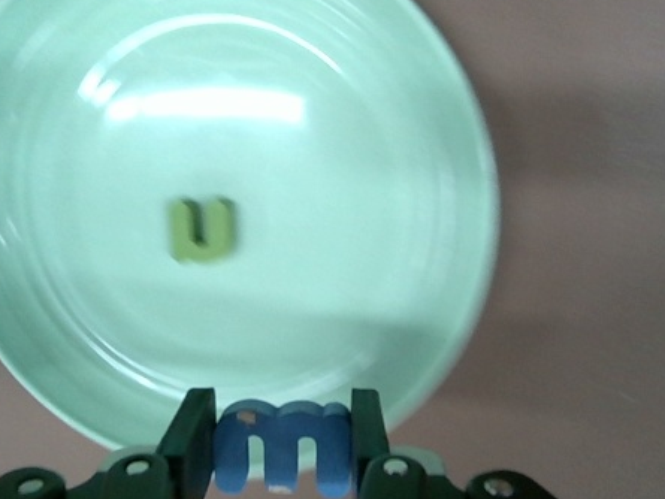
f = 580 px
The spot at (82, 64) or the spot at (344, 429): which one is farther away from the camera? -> the spot at (82, 64)
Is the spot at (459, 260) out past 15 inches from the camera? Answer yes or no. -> no
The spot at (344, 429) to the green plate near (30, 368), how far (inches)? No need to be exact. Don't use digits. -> six inches
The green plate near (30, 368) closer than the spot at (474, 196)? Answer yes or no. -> no
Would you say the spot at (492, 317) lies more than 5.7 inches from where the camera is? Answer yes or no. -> yes
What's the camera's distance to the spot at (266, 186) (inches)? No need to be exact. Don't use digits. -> eight inches
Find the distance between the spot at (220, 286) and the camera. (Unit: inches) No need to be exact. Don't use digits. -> nine inches
